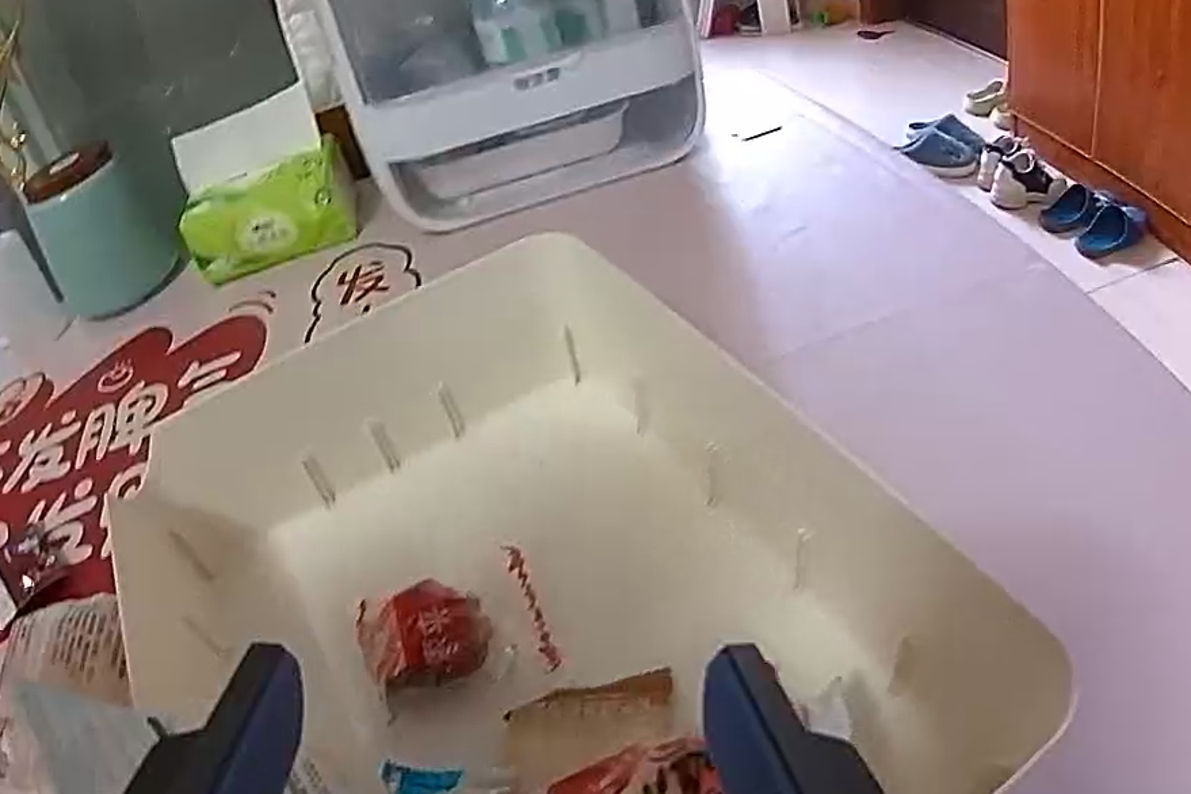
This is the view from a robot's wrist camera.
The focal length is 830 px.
Q: Who is nearer to the camera, the red packet at x=426, y=629 or the white bin at x=974, y=595?
A: Should be the white bin.
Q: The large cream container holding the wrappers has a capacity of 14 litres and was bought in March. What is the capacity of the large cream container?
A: Its capacity is 14 litres.
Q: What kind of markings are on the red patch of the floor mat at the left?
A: It has large, pale Chinese characters on it.
Q: Is the breadth of the red packet at x=426, y=629 smaller than 2 cm? Write 1 for yes and 0 for no.
A: 0
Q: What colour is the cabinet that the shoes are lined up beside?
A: The cabinet is reddish-brown.
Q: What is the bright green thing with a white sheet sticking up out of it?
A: It is a pack of tissues.
